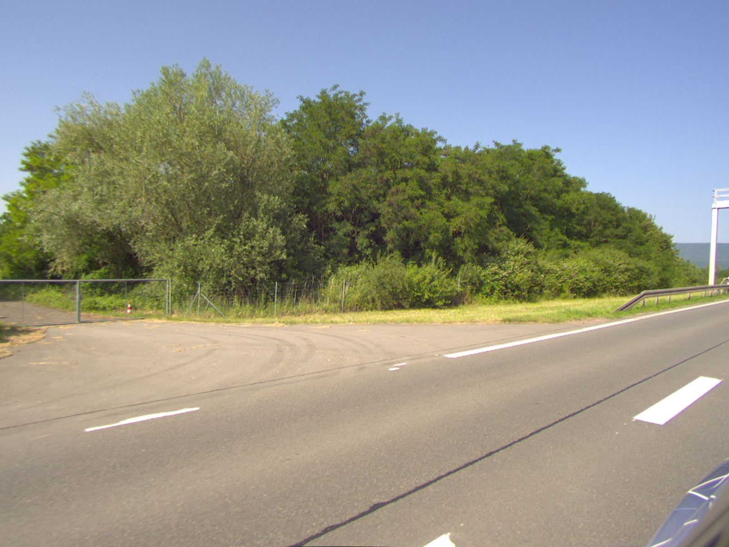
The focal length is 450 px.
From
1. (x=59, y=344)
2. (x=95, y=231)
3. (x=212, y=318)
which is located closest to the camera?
(x=59, y=344)

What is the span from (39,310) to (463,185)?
2525cm

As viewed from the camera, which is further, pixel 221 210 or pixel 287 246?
pixel 287 246

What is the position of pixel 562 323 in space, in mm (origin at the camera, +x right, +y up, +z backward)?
(5827, -1417, -13715)

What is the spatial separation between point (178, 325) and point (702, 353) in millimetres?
14619

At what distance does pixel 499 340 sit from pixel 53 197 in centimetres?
2146

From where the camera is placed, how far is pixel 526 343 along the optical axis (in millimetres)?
9769

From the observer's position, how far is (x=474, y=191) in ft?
102

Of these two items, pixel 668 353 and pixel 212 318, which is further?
pixel 212 318

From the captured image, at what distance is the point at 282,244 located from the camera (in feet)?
65.3

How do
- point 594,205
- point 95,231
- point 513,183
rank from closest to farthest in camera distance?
point 95,231 → point 513,183 → point 594,205

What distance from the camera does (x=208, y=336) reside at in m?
12.1

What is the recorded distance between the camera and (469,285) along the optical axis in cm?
2695

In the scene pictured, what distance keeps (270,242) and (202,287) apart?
3.56 m

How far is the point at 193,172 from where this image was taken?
18.2m

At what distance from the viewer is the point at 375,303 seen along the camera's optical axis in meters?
22.7

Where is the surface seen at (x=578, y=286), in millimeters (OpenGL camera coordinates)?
(14930, -845, -32560)

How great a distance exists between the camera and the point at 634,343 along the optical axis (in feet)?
32.7

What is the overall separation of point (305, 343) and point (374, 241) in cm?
2078

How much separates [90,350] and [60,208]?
47.5ft

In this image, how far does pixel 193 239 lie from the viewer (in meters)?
19.2

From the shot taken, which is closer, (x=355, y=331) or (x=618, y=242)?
(x=355, y=331)

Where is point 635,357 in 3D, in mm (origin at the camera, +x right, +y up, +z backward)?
(4765, -1418, -8262)
